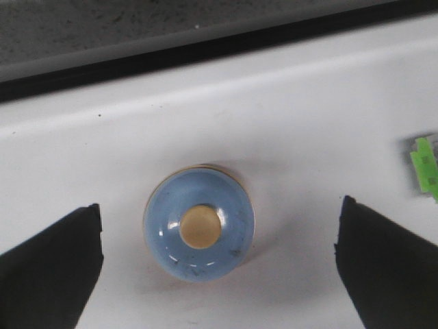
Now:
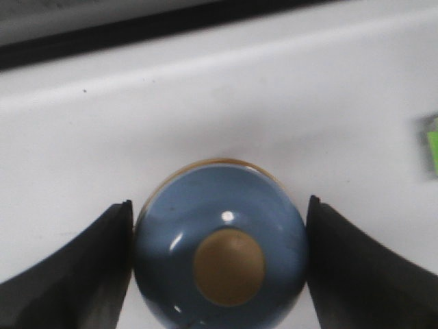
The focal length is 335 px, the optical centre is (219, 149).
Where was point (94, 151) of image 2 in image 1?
[106, 170]
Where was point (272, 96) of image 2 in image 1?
[268, 120]
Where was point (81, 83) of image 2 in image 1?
[96, 109]
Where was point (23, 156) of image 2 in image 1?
[42, 174]
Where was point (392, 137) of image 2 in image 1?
[378, 156]
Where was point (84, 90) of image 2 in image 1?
[99, 115]
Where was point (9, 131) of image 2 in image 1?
[31, 151]
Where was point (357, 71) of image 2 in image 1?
[344, 97]
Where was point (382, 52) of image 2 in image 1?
[366, 80]
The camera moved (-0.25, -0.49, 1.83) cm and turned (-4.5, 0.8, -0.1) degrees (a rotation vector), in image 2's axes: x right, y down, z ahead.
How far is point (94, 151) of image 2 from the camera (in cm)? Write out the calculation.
Same point in image 1: (106, 170)
Lens distortion: small
Without the rotation = (106, 170) rotated by (4.5, -0.8, 0.1) degrees = (101, 143)
Shift in y = 143 − 151 = -8 px, too small to triangulate
Estimated depth ≈ 18.4 cm
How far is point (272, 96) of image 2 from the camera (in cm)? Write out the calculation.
Same point in image 1: (268, 120)
Lens distortion: small
Without the rotation = (268, 120) rotated by (4.5, -0.8, 0.1) degrees = (264, 93)
Shift in x = 264 − 272 = -8 px, too small to triangulate
Estimated depth ≈ 19.3 cm
